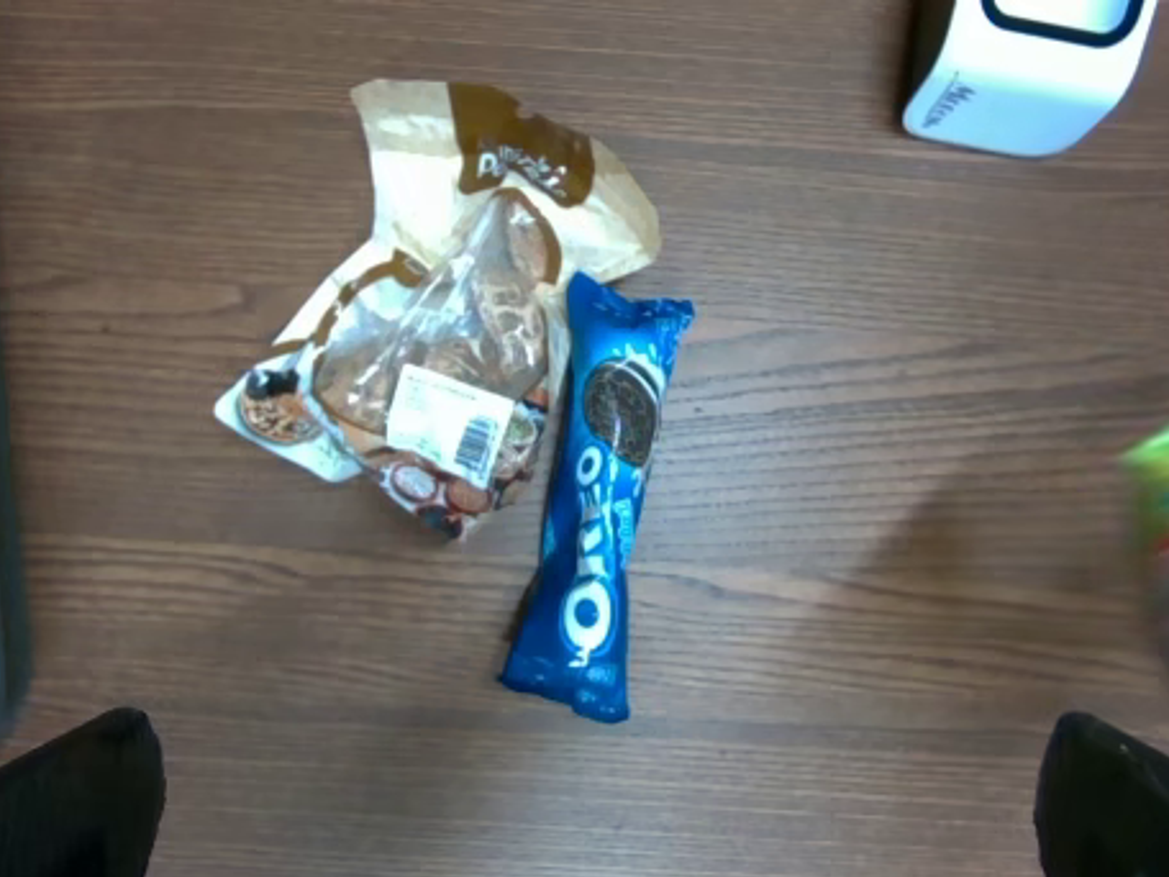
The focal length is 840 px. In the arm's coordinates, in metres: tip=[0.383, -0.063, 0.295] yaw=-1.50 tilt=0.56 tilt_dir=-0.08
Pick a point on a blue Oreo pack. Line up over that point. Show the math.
Blue Oreo pack: pixel (570, 652)
Spot straight below the gripper: (526, 594)
Offset right in the picture ≈ 0.018 m
Offset up in the picture ≈ -0.022 m
Picture right, in the arm's axes = (cos(yaw), sin(yaw)) = (cos(-1.50), sin(-1.50)) = (0.071, -0.997)
Picture up, in the arm's axes = (-sin(yaw), cos(yaw)) = (0.997, 0.071)
Move = offset right × picture right + offset up × picture up = 0.018 × (0.071, -0.997) + (-0.022) × (0.997, 0.071) = (-0.021, -0.020) m
New position = tip + move = (0.383, -0.063) + (-0.021, -0.020) = (0.362, -0.083) m
Length of the move = √((-0.021)² + (-0.020)²) = 0.029 m
Lined up before the move (within 0.02 m)? 0.029 ≥ 0.02, so no
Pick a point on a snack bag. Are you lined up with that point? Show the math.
Snack bag: pixel (406, 383)
Spot straight below the gripper: (526, 594)
Offset right in the picture ≈ -0.053 m
Offset up in the picture ≈ 0.090 m
Picture right, in the arm's axes = (cos(yaw), sin(yaw)) = (cos(-1.50), sin(-1.50)) = (0.071, -0.997)
Picture up, in the arm's axes = (-sin(yaw), cos(yaw)) = (0.997, 0.071)
Move = offset right × picture right + offset up × picture up = -0.053 × (0.071, -0.997) + 0.090 × (0.997, 0.071) = (0.086, 0.059) m
New position = tip + move = (0.383, -0.063) + (0.086, 0.059) = (0.469, -0.004) m
Length of the move = √(0.086² + 0.059²) = 0.104 m
Lined up (within 0.02 m)? 0.104 ≥ 0.02, so no
